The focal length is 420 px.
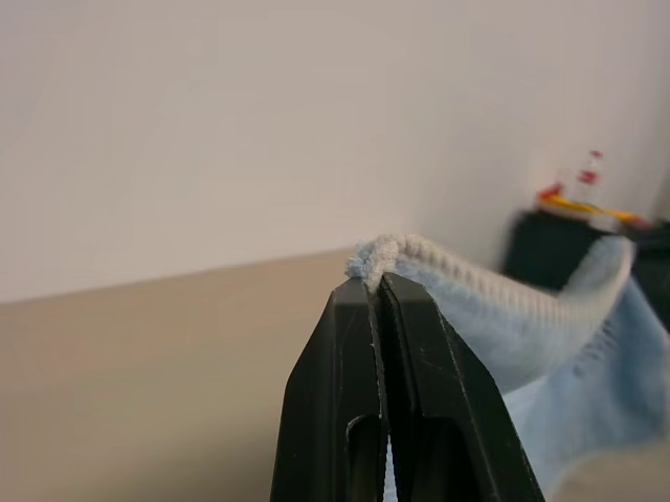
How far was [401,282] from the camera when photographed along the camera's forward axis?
0.087 m

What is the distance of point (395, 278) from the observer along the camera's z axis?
89 mm

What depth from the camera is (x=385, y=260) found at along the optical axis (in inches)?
3.81

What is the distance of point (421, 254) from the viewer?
0.339ft

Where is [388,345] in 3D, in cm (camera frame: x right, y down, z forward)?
(1.0, 1.7, 7.6)

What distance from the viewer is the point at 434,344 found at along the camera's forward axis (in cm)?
6.8

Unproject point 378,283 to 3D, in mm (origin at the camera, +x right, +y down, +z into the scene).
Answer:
(10, 7, 92)

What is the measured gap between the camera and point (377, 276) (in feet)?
0.305

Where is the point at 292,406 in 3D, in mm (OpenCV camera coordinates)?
(-6, 23, 61)

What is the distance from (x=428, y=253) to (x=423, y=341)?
0.128 feet

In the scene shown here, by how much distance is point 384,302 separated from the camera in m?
0.084

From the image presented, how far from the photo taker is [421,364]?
6.5 cm

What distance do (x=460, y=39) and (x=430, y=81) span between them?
0.361ft

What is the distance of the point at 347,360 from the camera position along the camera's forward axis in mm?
65

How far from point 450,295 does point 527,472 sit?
0.056 m
